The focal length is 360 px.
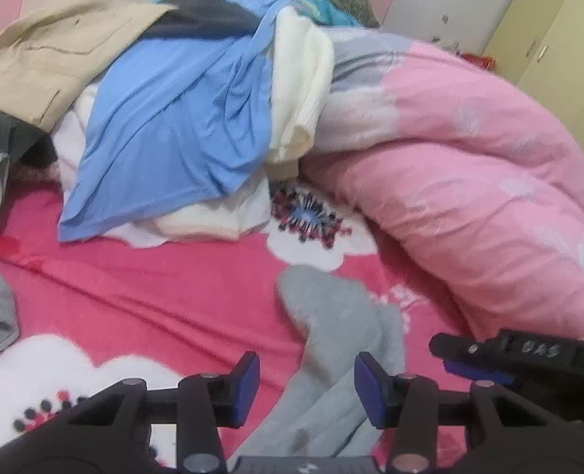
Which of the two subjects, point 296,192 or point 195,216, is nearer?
point 195,216

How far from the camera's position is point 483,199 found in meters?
0.386

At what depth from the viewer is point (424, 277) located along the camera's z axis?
1.605 feet

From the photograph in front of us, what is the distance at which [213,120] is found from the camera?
1.311 ft

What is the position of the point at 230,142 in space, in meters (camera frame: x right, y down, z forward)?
(-0.073, -0.113, 0.408)

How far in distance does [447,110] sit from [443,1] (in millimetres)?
1372

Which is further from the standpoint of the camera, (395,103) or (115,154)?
(395,103)

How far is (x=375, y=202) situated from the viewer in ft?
1.587

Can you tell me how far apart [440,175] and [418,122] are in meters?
0.078

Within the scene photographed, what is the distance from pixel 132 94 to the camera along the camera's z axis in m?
0.351

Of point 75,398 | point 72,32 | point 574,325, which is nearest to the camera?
point 75,398

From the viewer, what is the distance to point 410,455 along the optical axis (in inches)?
2.26

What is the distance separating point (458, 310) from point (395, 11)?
1402 millimetres

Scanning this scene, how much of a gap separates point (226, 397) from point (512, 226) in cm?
39.0

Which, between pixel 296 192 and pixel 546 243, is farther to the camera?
pixel 296 192

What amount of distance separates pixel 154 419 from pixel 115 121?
34.5cm

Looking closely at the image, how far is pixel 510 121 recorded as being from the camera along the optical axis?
41.8 cm

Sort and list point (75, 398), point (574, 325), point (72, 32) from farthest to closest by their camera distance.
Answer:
point (72, 32), point (574, 325), point (75, 398)

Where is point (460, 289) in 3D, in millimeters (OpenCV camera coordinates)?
(219, 65, 423)

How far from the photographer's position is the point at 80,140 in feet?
1.103

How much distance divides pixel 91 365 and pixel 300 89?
38.9 cm

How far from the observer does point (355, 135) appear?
469mm

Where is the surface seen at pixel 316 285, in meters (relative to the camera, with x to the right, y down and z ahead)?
(0.025, 0.048, 0.353)
